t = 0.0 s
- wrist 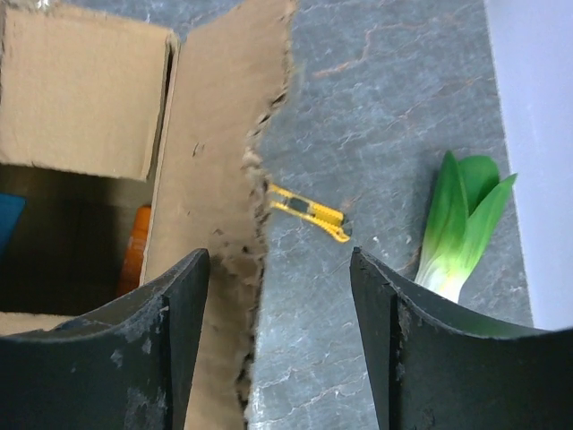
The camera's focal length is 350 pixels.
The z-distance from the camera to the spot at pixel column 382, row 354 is eleven centimetres.
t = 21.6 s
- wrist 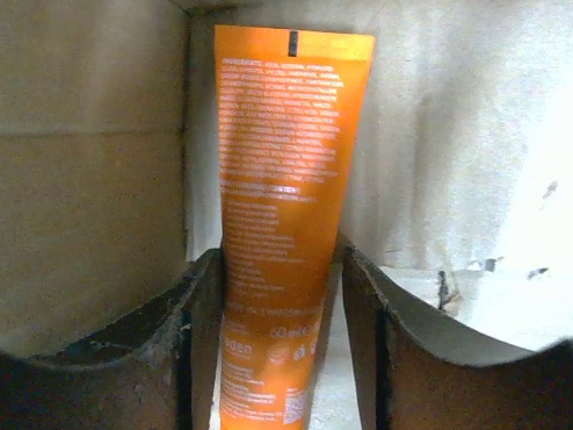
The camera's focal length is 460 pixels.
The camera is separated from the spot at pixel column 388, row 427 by eight centimetres.
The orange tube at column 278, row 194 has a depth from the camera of thirteen centimetres.
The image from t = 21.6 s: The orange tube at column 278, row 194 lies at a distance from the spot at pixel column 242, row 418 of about eight centimetres.
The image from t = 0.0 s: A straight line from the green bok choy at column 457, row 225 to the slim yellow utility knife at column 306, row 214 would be seventeen centimetres long.
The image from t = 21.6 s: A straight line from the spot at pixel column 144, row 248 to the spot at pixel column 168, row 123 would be four centimetres long.
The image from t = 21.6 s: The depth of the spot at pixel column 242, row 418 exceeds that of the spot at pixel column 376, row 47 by two centimetres.
